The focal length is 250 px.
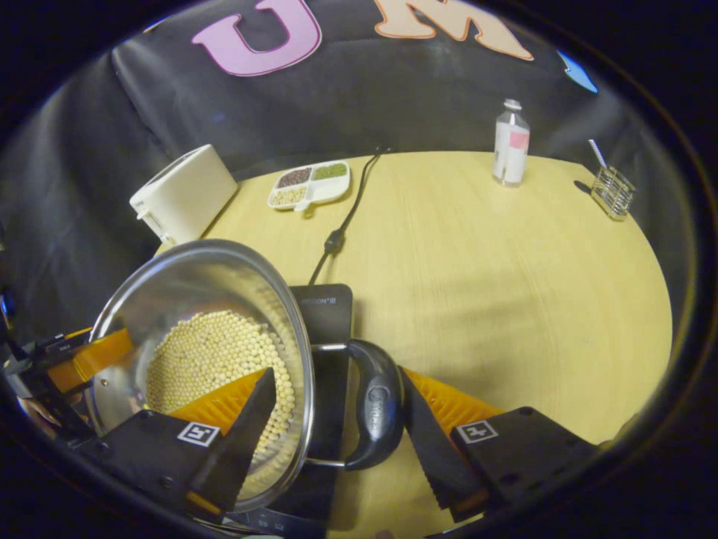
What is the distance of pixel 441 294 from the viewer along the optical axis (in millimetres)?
264

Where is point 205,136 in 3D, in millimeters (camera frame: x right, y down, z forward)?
(-376, -393, 430)

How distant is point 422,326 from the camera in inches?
9.62

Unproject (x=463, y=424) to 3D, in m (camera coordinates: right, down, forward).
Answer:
(0.047, 0.073, 0.076)

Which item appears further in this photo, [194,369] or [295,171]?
[295,171]

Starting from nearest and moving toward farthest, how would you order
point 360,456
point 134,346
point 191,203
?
point 360,456 → point 134,346 → point 191,203

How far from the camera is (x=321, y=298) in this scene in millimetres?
219

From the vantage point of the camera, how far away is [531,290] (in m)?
0.242

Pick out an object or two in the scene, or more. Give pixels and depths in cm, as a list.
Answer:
- soybeans [206,359]: 18.9 cm
- cooktop [322,306]: 21.2 cm
- pot [184,284]: 20.6 cm

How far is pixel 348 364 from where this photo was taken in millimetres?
170

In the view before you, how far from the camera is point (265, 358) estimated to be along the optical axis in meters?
0.182

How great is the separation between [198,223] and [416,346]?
0.428 metres

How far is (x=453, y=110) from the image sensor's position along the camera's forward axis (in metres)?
0.396

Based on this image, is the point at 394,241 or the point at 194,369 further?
the point at 394,241

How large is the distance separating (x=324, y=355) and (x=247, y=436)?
105 millimetres

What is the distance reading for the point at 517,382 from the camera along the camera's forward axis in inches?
7.06

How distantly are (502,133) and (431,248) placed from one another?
27.6 cm

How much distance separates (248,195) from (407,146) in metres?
0.393
